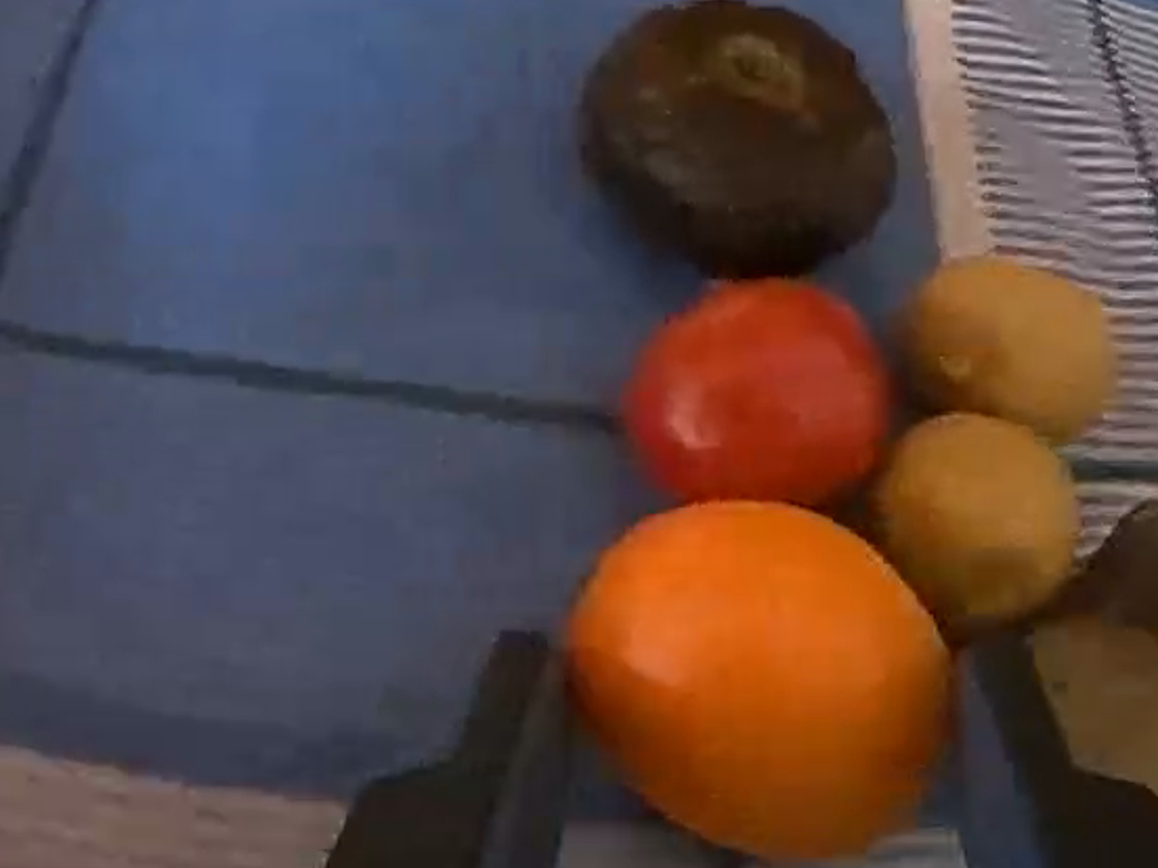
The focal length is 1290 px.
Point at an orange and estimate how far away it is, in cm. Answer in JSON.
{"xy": [762, 676], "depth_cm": 11.6}
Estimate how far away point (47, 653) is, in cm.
12.2
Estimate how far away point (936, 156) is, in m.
0.204
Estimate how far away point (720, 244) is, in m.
0.169
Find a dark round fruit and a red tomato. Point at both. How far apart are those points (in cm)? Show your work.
Dark round fruit: at (741, 135), depth ≈ 16.8 cm
Red tomato: at (758, 393), depth ≈ 14.7 cm
Difference across the image ≈ 3.3 cm
Depth difference = 16.8 - 14.7 = 2.1 cm
Straight-line distance = √(difference across the image² + depth difference²) = √(3.3² + 2.1²) = 3.9 cm
